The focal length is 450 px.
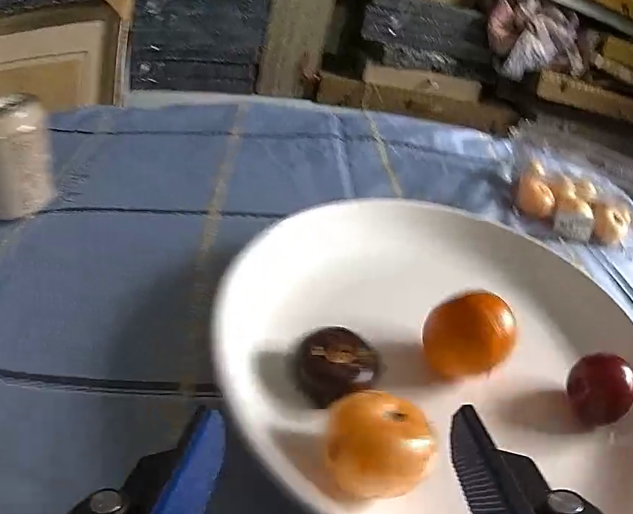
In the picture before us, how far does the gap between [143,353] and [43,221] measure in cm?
16.7

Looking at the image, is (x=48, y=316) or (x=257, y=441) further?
(x=48, y=316)

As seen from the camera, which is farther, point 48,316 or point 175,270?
point 175,270

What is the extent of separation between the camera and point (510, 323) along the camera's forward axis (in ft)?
0.684

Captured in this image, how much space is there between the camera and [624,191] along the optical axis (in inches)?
15.73

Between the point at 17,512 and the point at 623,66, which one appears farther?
the point at 623,66

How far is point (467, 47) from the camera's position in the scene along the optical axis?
3.845 feet

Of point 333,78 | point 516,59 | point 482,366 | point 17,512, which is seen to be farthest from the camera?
point 333,78

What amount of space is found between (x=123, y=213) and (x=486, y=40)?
4.000 ft

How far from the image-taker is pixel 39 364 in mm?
203

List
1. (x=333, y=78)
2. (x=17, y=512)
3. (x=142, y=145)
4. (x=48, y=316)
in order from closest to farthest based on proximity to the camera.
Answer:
(x=17, y=512)
(x=48, y=316)
(x=142, y=145)
(x=333, y=78)

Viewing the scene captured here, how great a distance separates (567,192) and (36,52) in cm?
126.9

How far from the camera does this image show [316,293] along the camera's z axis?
26.2cm

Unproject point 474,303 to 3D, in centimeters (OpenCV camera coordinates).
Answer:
(7.8, 2.2, 21.2)

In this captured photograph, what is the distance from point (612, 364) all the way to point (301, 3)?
3.991 ft

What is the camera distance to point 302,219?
276 millimetres

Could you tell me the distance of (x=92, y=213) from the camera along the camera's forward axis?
321mm

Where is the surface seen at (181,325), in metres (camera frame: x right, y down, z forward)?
(-0.076, 0.037, 0.242)

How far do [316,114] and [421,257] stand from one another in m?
0.300

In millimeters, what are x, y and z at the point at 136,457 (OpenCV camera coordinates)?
(-81, 86, 174)

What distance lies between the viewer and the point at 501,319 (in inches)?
8.11

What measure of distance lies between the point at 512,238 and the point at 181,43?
1.145 m

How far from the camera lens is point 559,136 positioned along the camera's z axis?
0.432 metres
